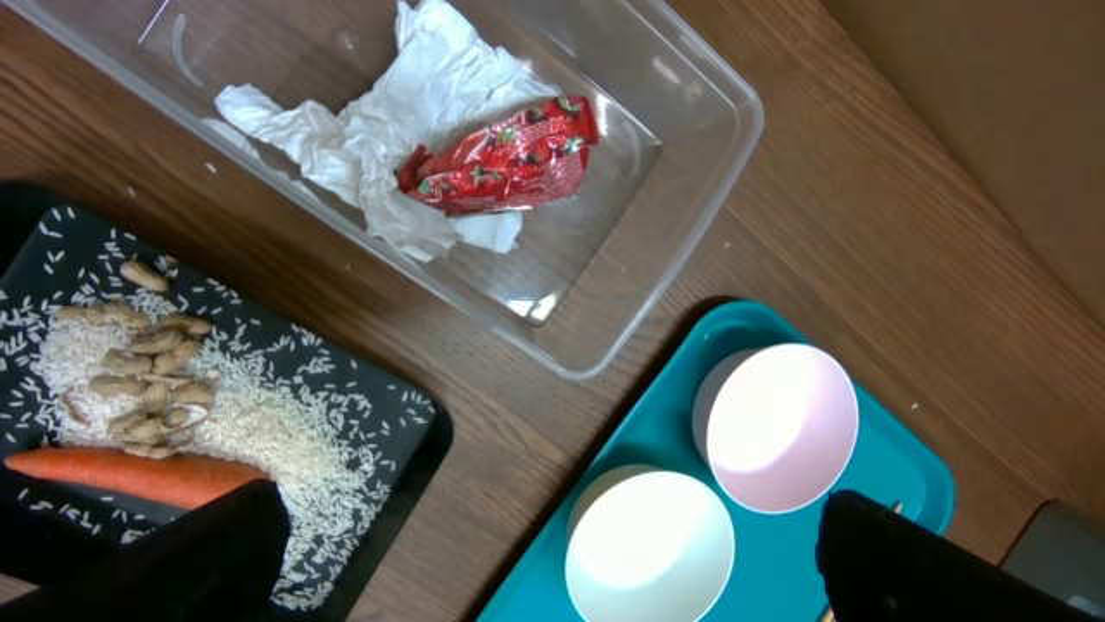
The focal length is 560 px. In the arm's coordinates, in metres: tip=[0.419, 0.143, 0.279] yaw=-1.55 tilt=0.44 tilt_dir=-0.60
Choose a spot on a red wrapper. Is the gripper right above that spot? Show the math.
Red wrapper: at (511, 166)
Spot straight below the gripper: (439, 322)
Gap right in the picture: about 0.036 m
Gap up in the picture: about 0.092 m
Picture right, in the arm's axes = (cos(yaw), sin(yaw)) = (cos(-1.55), sin(-1.55)) = (0.021, -1.000)
Picture up, in the arm's axes = (-sin(yaw), cos(yaw)) = (1.000, 0.021)
Move = gap right * picture right + gap up * picture up = 0.036 * (0.021, -1.000) + 0.092 * (1.000, 0.021) = (0.093, -0.034) m
Goal = tip + move = (0.419, 0.143) + (0.093, -0.034) = (0.512, 0.109) m
Length of the move = sqrt(0.093^2 + (-0.034)^2) = 0.099 m
Lined up (within 0.02 m)? 0.099 >= 0.02, so no
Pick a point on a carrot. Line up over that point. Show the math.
Carrot: at (182, 481)
Spot straight below the gripper: (439, 322)
Gap right in the picture: about -0.150 m
Gap up in the picture: about -0.088 m
Picture right, in the arm's axes = (cos(yaw), sin(yaw)) = (cos(-1.55), sin(-1.55)) = (0.021, -1.000)
Picture up, in the arm's axes = (-sin(yaw), cos(yaw)) = (1.000, 0.021)
Move = gap right * picture right + gap up * picture up = -0.150 * (0.021, -1.000) + (-0.088) * (1.000, 0.021) = (-0.091, 0.148) m
Goal = tip + move = (0.419, 0.143) + (-0.091, 0.148) = (0.328, 0.291) m
Length of the move = sqrt((-0.091)^2 + 0.148^2) = 0.174 m
Lined up to begin with (within 0.02 m)? 0.174 >= 0.02, so no
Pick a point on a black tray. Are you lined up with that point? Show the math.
Black tray: at (40, 215)
Spot straight below the gripper: (439, 322)
Gap right in the picture: about -0.215 m
Gap up in the picture: about 0.063 m
Picture right, in the arm's axes = (cos(yaw), sin(yaw)) = (cos(-1.55), sin(-1.55)) = (0.021, -1.000)
Picture up, in the arm's axes = (-sin(yaw), cos(yaw)) = (1.000, 0.021)
Move = gap right * picture right + gap up * picture up = -0.215 * (0.021, -1.000) + 0.063 * (1.000, 0.021) = (0.058, 0.216) m
Goal = tip + move = (0.419, 0.143) + (0.058, 0.216) = (0.477, 0.359) m
Length of the move = sqrt(0.058^2 + 0.216^2) = 0.224 m
Lined up (within 0.02 m)? 0.224 >= 0.02, so no
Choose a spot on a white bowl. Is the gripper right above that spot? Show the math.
White bowl: at (777, 406)
Spot straight below the gripper: (439, 322)
Gap right in the picture: about 0.246 m
Gap up in the picture: about -0.067 m
Picture right, in the arm's axes = (cos(yaw), sin(yaw)) = (cos(-1.55), sin(-1.55)) = (0.021, -1.000)
Picture up, in the arm's axes = (-sin(yaw), cos(yaw)) = (1.000, 0.021)
Move = gap right * picture right + gap up * picture up = 0.246 * (0.021, -1.000) + (-0.067) * (1.000, 0.021) = (-0.062, -0.247) m
Goal = tip + move = (0.419, 0.143) + (-0.062, -0.247) = (0.357, -0.104) m
Length of the move = sqrt((-0.062)^2 + (-0.247)^2) = 0.255 m
Lined up (within 0.02 m)? 0.255 >= 0.02, so no
